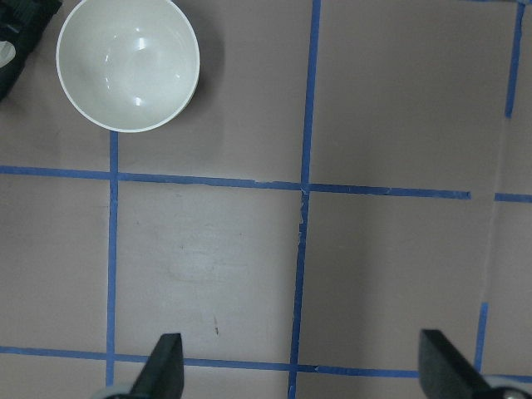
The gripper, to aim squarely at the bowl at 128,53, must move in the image up.
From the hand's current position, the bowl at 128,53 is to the left.
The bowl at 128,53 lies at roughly 46.7 cm from the camera.
